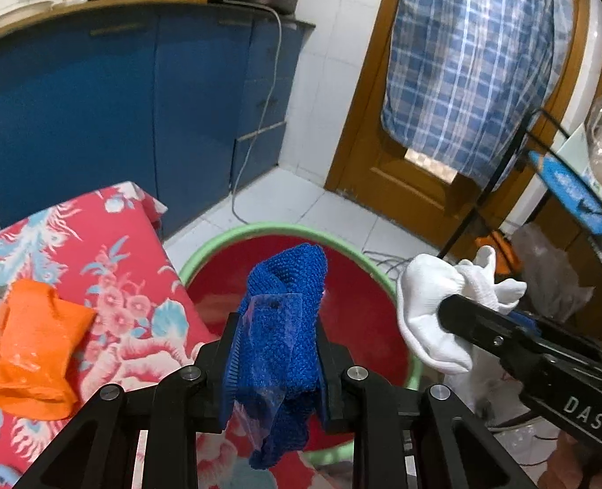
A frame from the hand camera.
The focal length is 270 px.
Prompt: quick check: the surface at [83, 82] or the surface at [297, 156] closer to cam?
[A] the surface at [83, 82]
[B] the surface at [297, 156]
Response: [A] the surface at [83, 82]

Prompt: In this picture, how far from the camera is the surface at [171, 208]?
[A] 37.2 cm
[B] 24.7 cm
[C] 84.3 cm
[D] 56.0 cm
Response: [C] 84.3 cm

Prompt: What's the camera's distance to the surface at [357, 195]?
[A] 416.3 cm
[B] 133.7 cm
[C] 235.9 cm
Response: [B] 133.7 cm

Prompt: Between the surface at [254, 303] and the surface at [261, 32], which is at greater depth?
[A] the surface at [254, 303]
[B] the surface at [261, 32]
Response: [B] the surface at [261, 32]

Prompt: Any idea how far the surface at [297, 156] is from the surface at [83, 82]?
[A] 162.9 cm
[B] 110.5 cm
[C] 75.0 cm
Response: [B] 110.5 cm

